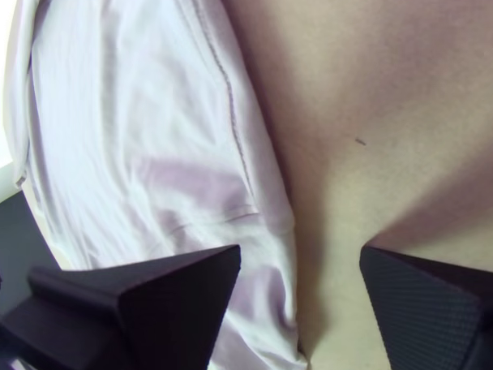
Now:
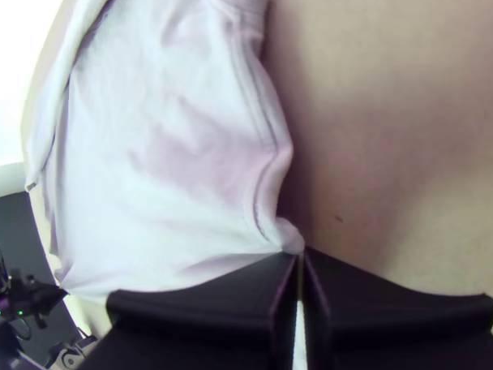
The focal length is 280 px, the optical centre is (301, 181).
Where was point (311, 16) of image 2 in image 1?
out of view
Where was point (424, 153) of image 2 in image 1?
[466, 44]
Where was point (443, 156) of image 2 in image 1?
[491, 47]
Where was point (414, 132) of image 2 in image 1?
[449, 17]
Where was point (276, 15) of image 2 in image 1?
out of view
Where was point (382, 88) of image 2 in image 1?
out of view
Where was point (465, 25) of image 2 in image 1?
out of view
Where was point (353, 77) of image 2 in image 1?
out of view
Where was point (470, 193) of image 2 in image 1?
out of view
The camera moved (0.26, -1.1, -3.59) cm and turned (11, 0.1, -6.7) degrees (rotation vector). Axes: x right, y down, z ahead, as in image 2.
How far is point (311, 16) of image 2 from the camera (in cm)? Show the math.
In image 1: out of view, so can't triangulate
Estimated depth ~ 11.9 cm
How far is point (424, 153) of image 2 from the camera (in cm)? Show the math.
In image 1: (466, 44)
Lens distortion: too large to triangulate
Estimated depth ~ 11.0 cm
